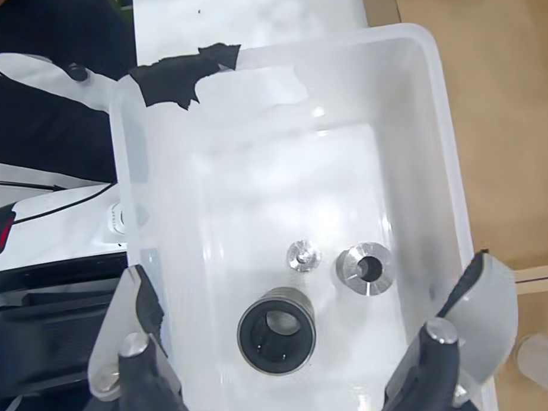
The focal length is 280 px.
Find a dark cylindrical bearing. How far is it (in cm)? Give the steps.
Pixel: (276, 334)
Edge pixels: (255, 302), (304, 363)
Span in the image = sqrt((304 - 255)^2 + (363 - 302)^2) = 78 px
Physical span: about 5.0 cm
Depth = focal length * physical span / span in the image = 280 * 5.0 / 78 = 17.9 cm
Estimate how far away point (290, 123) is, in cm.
24.4
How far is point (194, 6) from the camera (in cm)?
26.6
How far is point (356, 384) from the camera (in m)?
0.246
